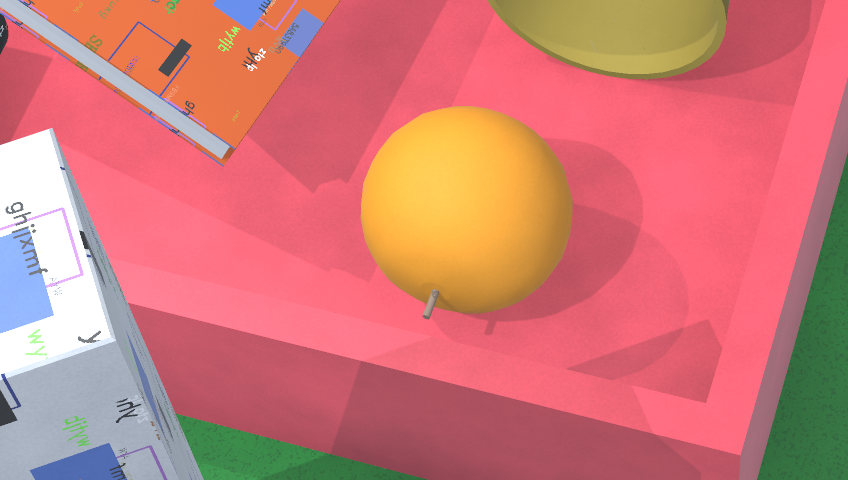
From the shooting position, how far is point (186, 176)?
2.553 ft

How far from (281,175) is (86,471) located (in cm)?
31.9

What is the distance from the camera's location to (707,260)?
0.737 metres

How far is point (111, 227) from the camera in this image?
2.524 ft

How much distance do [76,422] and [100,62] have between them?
0.280 meters

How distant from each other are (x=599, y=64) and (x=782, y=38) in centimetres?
6.8

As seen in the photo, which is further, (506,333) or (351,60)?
(351,60)

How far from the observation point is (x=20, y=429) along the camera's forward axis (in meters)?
0.442

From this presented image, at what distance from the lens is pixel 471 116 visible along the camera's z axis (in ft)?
2.289

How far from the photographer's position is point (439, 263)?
0.688 meters

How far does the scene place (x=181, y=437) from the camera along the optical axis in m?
0.558

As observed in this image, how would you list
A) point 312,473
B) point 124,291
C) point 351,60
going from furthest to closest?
point 351,60
point 312,473
point 124,291

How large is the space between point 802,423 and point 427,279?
0.133 m

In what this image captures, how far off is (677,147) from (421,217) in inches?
4.87

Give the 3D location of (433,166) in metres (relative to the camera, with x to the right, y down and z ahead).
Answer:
(0.003, -0.024, 0.685)

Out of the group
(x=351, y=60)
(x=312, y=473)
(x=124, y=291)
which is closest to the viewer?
(x=124, y=291)

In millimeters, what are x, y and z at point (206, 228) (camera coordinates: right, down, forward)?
(-78, -4, 765)

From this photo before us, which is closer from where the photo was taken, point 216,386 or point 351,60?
point 216,386

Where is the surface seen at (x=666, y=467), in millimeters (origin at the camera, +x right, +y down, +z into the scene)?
(73, 68, 640)

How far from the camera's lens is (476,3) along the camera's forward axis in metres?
0.807

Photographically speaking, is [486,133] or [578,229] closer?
[486,133]

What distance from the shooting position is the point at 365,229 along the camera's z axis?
0.706m

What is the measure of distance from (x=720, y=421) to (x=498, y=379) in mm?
67
